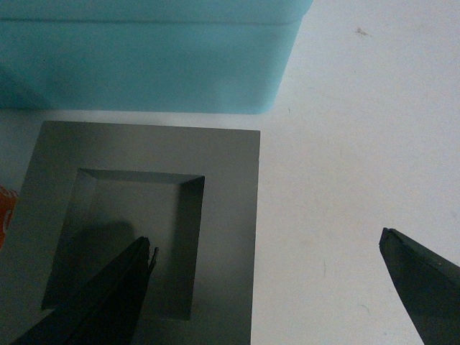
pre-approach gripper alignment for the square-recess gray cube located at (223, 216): 10 millimeters left and 3 millimeters up
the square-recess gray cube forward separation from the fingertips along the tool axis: 9 millimeters
